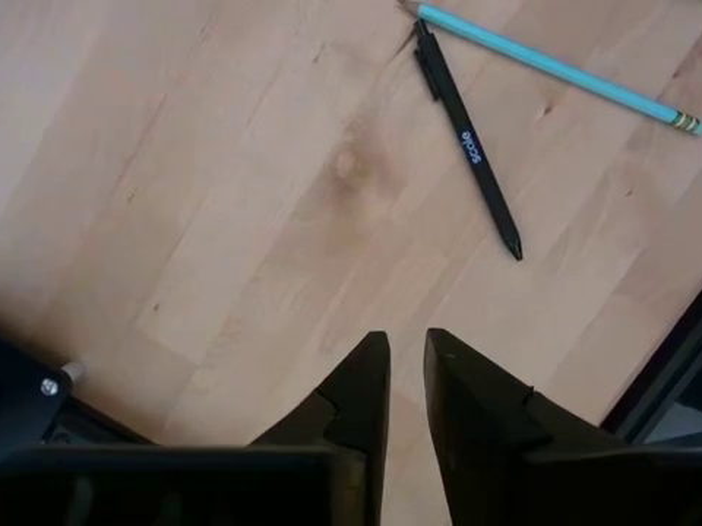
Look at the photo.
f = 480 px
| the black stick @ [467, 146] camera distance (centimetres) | 27 |
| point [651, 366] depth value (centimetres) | 30 |
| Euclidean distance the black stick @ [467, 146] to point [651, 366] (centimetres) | 18 |
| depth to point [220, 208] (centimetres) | 28 |
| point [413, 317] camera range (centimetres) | 29 |
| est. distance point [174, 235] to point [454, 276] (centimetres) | 17 |
